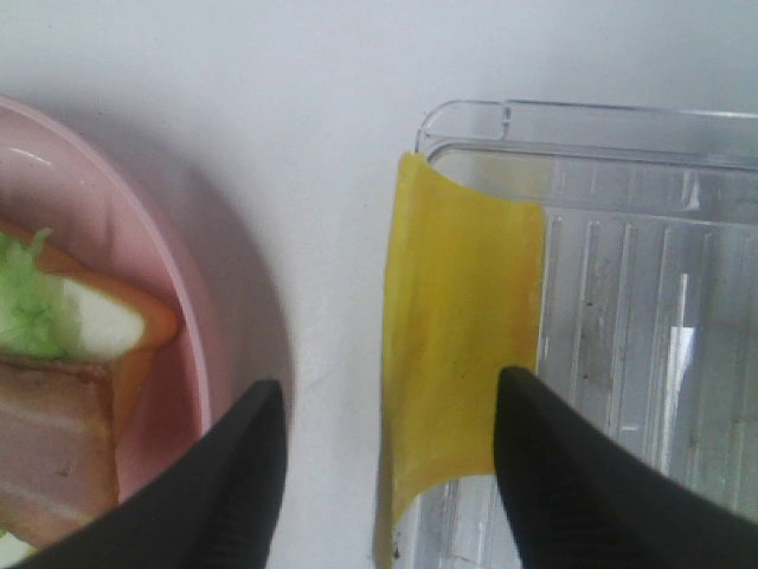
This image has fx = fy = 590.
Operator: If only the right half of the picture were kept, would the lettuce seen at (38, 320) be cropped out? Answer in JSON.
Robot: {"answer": "yes"}
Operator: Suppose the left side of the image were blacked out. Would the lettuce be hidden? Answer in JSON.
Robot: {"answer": "yes"}
